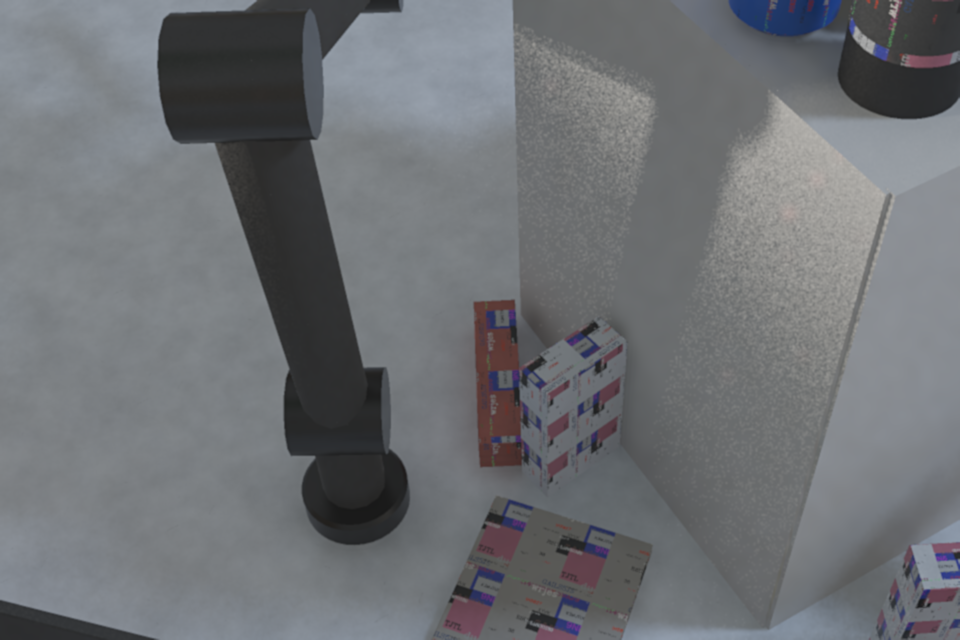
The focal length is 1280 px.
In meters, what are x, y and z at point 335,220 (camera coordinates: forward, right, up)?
(1.516, -0.172, 0.118)

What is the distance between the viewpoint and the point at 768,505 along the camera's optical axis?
3.426 ft

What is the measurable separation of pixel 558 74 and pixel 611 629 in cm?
49.6

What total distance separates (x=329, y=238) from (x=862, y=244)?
0.370m

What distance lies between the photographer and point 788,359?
3.006ft

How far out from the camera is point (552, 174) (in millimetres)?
1167

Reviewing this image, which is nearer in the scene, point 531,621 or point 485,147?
point 531,621

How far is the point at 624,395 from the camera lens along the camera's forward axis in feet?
4.038

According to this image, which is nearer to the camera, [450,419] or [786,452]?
[786,452]

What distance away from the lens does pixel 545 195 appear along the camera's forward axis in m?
1.203

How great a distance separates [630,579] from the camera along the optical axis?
1.185 meters

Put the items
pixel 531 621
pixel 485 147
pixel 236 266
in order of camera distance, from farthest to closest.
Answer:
pixel 485 147 > pixel 236 266 > pixel 531 621

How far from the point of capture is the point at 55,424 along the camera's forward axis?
1.341 meters

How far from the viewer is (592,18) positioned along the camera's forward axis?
97.2 cm

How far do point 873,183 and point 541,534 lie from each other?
58.1cm

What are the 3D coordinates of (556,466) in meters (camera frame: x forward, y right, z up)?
(1.227, 0.074, -0.141)

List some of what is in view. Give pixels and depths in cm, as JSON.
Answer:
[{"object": "box", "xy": [497, 383], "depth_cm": 129.9}]

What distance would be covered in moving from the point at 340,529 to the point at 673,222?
0.451 metres
